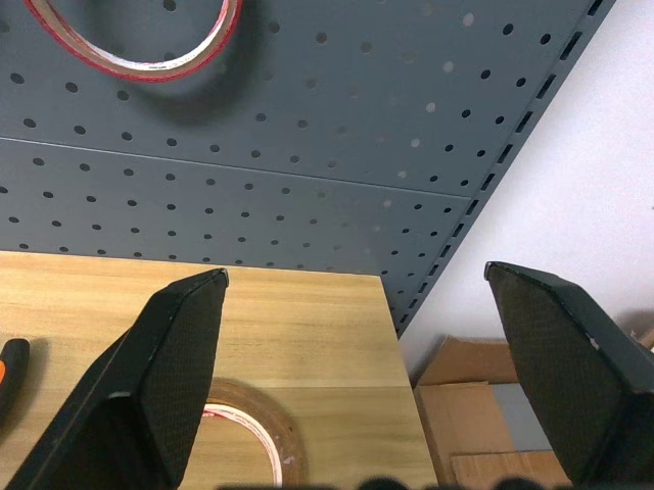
<question>Of the surface at [26, 119] and the surface at [634, 470], which has the smaller depth?</question>
<answer>The surface at [634, 470]</answer>
<question>Can you tell me whether the surface at [143, 326] or the surface at [257, 107] is closer to the camera?</question>
<answer>The surface at [143, 326]</answer>
<question>Please report the distance between the lens and the surface at [365, 114]. (Unit: cm)</question>
<answer>23 cm</answer>
<question>Can you tell how far the surface at [564, 297] is from the camera in cm?</question>
<answer>8 cm</answer>
<question>How far is the surface at [546, 418] from me, looking through this camera in cm?</question>
<answer>8 cm</answer>
<question>I want to know how far the surface at [143, 326] is from the surface at [26, 119]. (Unit: cm)</question>
<answer>22 cm</answer>
